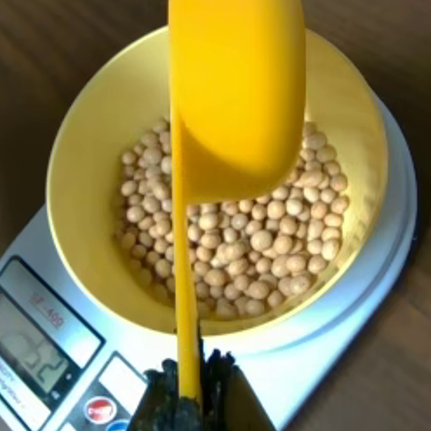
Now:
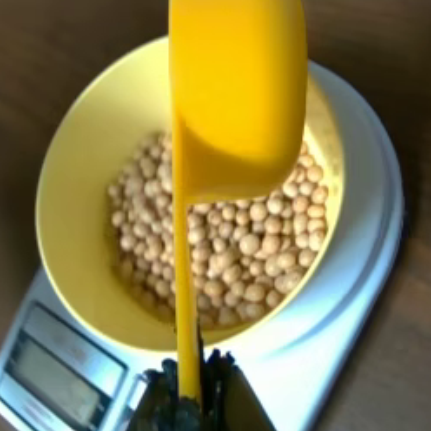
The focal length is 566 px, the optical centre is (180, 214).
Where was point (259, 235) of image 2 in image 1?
[272, 233]
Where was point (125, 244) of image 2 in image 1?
[132, 215]
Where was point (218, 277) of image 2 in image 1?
[222, 267]
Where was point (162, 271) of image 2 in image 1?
[165, 251]
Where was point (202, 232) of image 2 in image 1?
[215, 219]
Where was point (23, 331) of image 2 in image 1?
out of view
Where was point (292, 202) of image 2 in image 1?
[311, 207]
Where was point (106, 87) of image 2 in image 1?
[145, 50]
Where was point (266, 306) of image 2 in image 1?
[267, 305]
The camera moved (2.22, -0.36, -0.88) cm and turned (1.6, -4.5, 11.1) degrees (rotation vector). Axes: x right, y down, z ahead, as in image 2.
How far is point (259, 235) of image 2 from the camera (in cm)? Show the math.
Match in image 1: (272, 233)
Lens distortion: small
With the camera's turn undone = (272, 233) rotated by (-1.6, 4.5, -11.1) degrees = (322, 226)
Disparity in x = 322 - 259 = 63 px
Pixels from centre = 322 - 180 = 142 px
Depth = (focal length × move right - pixels from centre × move ahead) / disparity = (566 × 2.22 - 142 × (-0.88)) / 63 = (1256.52 - (-124.96)) / 63 = 1381.48 / 63 = 21.9 cm
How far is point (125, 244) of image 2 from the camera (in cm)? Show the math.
Match in image 1: (132, 215)
Lens distortion: small
With the camera's turn undone = (132, 215) rotated by (-1.6, 4.5, -11.1) degrees = (179, 236)
Disparity in x = 179 - 125 = 54 px
Pixels from centre = 179 - 180 = -1 px
Depth = (focal length × move right - pixels from centre × move ahead) / disparity = (566 × 2.22 - (-1) × (-0.88)) / 54 = (1256.52 - 0.88) / 54 = 1255.64 / 54 = 23.3 cm
